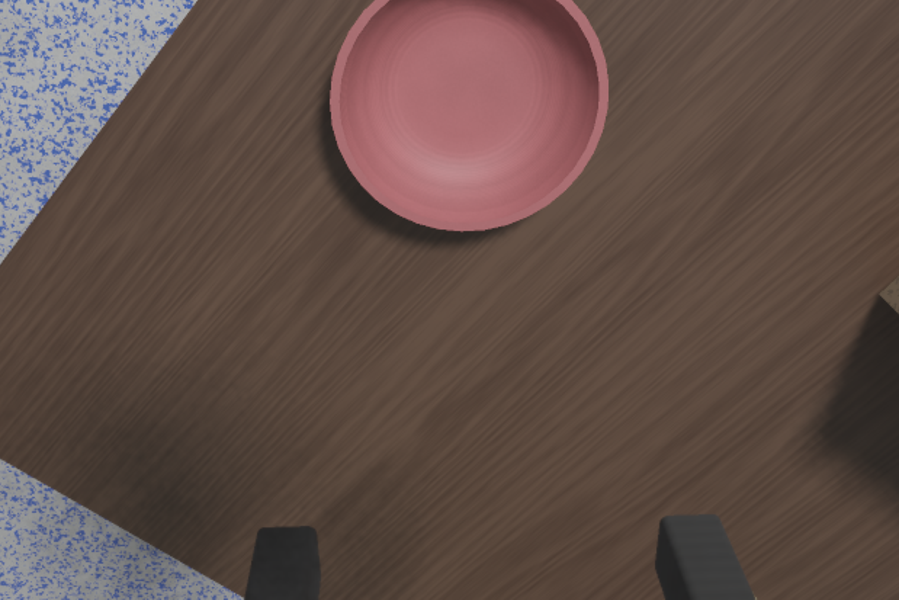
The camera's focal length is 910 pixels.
<question>Which gripper-frame move puts the fingers right at the point at [522, 87]?</question>
<answer>Right 26 millimeters, up 24 millimeters, forward 184 millimeters</answer>
<question>The point at [821, 9] — how much sideways and how much up or down to line up?</question>
<answer>Right 123 millimeters, up 49 millimeters</answer>
<question>Along the line the hand is pointing, how far ahead of the fingertips does the bowl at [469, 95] lie?</question>
<answer>About 184 millimeters</answer>
<question>Quick one: is the point at [506, 413] leftward of the tool tip? (Y/N)</question>
<answer>N</answer>
<question>In the approach direction, what's the distance between the fingertips and the point at [821, 9]?</question>
<answer>About 190 millimeters</answer>
<question>How far is the point at [506, 413] beyond where the jaws currently end, along the gripper axis?</question>
<answer>About 188 millimeters</answer>
<question>gripper cam: up or down to line up with the bowl?</question>
<answer>Up</answer>
